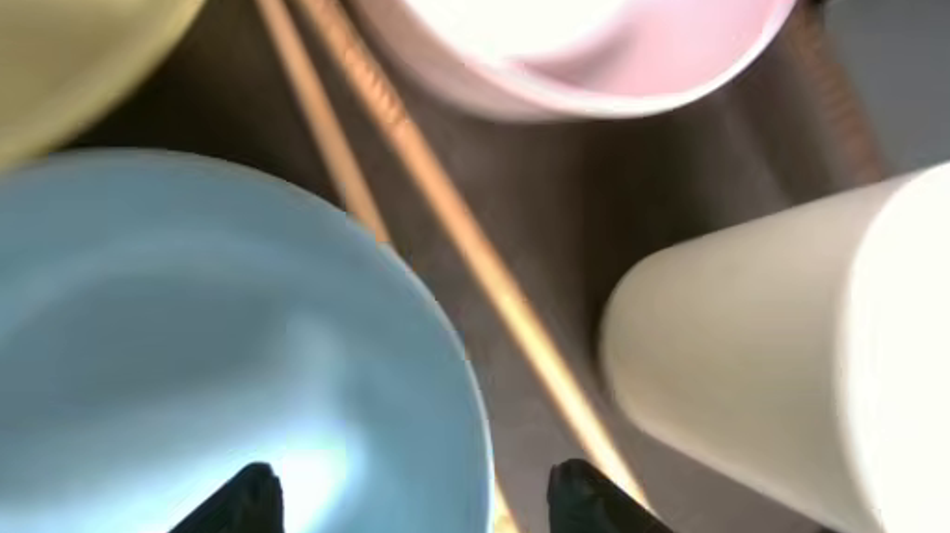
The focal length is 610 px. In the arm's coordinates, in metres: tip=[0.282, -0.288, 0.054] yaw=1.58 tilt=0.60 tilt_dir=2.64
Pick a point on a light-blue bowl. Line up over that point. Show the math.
Light-blue bowl: at (90, 390)
Where the gripper would land: (338, 434)
Gap right in the picture ≈ -0.055 m
Gap up in the picture ≈ 0.012 m
Picture right, in the arm's axes = (cos(yaw), sin(yaw)) = (cos(1.58), sin(1.58)) = (-0.009, 1.000)
Picture up, in the arm's axes = (-sin(yaw), cos(yaw)) = (-1.000, -0.009)
Move = gap right × picture right + gap up × picture up = -0.055 × (-0.009, 1.000) + 0.012 × (-1.000, -0.009) = (-0.012, -0.055) m
Target = tip + move = (0.282, -0.288) + (-0.012, -0.055) = (0.270, -0.343) m
Distance to move = √((-0.012)² + (-0.055)²) = 0.056 m
Lined up to begin with (within 0.02 m)? 0.056 ≥ 0.02, so no
